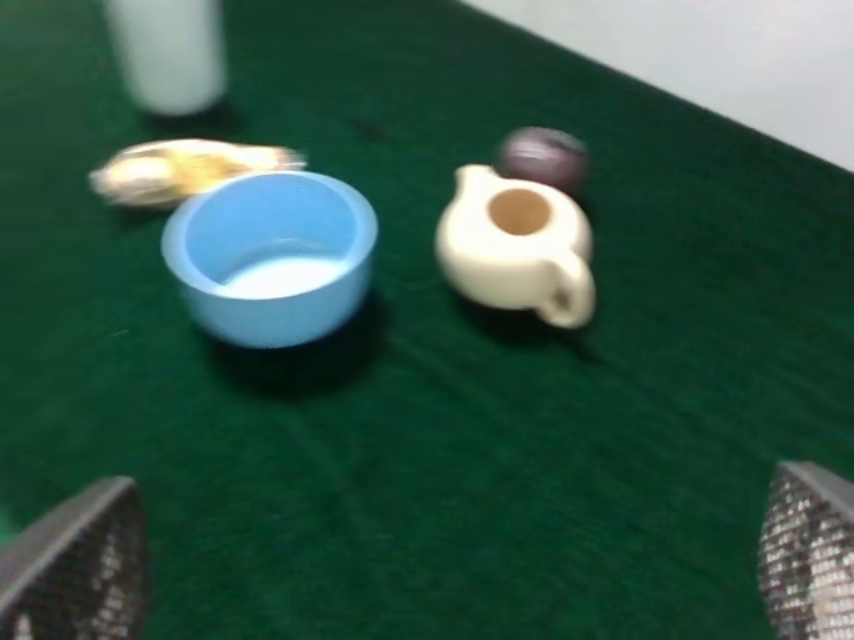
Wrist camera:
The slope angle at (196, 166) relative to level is 44°.
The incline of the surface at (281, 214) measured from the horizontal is 77°.
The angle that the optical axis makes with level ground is 47°.
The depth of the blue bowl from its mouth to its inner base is 5.3 centimeters.
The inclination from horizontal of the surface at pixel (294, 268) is 3°.
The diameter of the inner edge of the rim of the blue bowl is 10.9 centimeters.
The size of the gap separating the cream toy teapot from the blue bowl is 4.1 centimeters.
